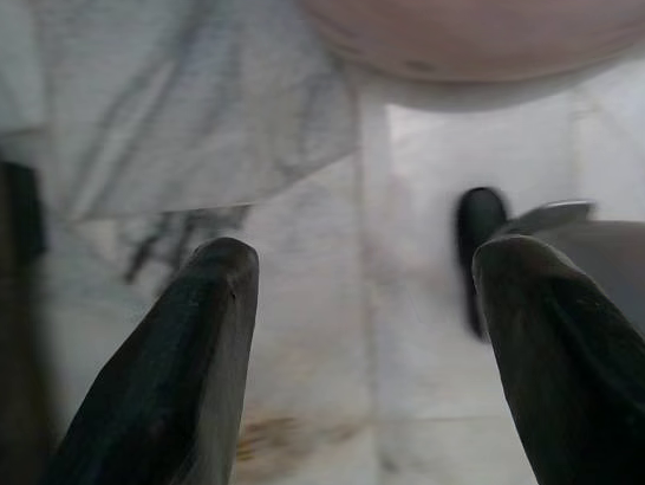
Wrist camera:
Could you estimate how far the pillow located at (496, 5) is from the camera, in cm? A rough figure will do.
35 centimetres
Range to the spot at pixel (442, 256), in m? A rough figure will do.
0.62 metres
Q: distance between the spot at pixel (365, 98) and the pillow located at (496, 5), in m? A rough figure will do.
0.27 metres
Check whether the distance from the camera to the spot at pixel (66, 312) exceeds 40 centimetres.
Yes
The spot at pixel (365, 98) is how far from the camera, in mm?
610 millimetres
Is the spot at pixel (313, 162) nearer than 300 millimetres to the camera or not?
No
